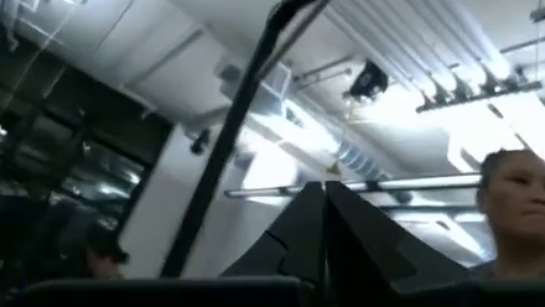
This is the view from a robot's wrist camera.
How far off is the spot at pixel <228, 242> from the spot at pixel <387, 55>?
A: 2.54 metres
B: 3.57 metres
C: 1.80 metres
A
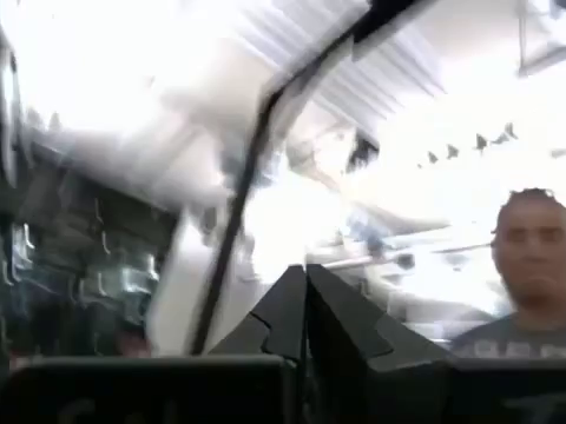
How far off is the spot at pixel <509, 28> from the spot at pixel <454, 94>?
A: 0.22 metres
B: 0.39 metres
B
